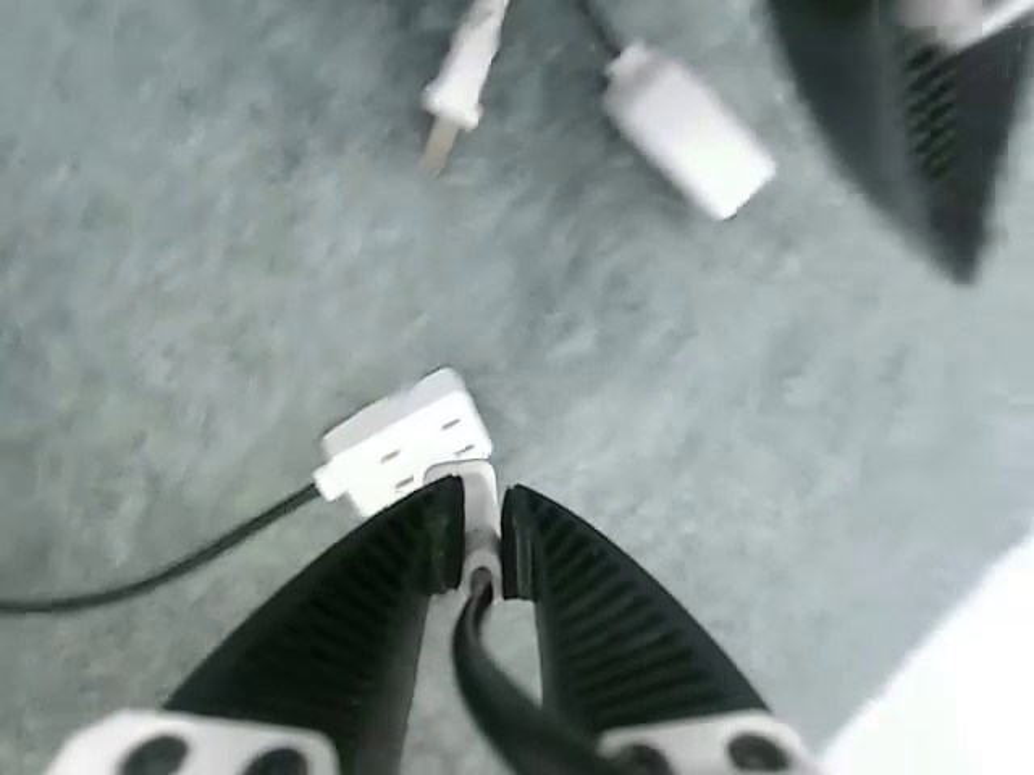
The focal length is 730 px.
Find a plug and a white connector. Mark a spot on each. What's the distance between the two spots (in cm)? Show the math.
Plug: pixel (658, 104), depth ≈ 20.2 cm
White connector: pixel (382, 452), depth ≈ 23.0 cm
Offset across the image ≈ 12.9 cm
Depth offset = 23.0 - 20.2 = 2.8 cm
Total distance = √(offset across the image² + depth offset²) = √(12.9² + 2.8²) = 13.2 cm
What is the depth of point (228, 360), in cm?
22.1
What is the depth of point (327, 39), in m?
0.191
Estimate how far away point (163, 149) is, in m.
0.191
